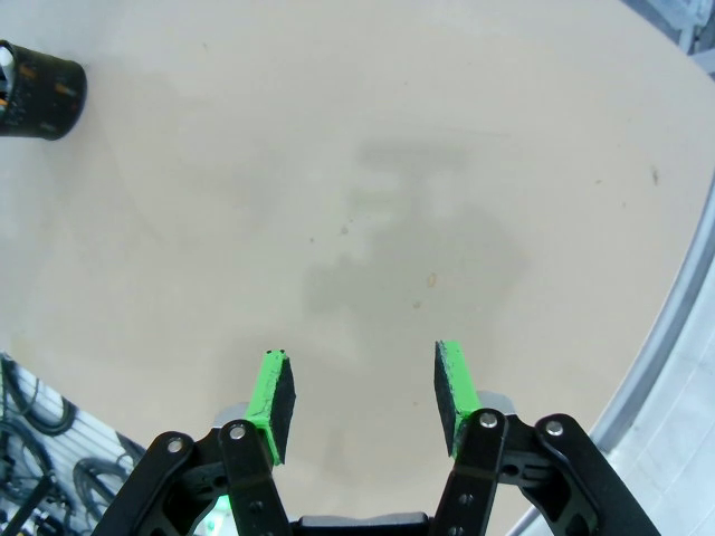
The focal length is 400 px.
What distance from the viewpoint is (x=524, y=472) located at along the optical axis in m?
0.097

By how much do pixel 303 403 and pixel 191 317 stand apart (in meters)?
0.122

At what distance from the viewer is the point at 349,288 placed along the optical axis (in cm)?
31.7

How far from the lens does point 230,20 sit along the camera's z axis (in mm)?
270

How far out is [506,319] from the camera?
319 mm

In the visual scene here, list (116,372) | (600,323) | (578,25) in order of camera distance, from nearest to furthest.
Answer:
(578,25) → (600,323) → (116,372)

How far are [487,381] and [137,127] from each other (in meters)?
0.370

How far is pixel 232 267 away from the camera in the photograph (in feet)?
1.035

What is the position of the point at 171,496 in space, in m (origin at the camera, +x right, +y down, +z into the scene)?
(-0.047, 0.055, 0.084)

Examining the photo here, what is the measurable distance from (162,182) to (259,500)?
29.2cm

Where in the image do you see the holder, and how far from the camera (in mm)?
[39, 75], 222 mm

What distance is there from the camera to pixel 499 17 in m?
0.264

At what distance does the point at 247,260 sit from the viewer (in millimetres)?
314

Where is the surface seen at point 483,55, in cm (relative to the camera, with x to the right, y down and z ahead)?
(9.6, -17.1, 27.2)

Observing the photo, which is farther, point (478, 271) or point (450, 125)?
point (478, 271)

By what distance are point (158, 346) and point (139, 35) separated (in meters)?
0.281

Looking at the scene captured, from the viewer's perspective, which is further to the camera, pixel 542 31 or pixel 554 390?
pixel 554 390

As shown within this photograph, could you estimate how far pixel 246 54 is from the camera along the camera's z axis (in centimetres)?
27.7
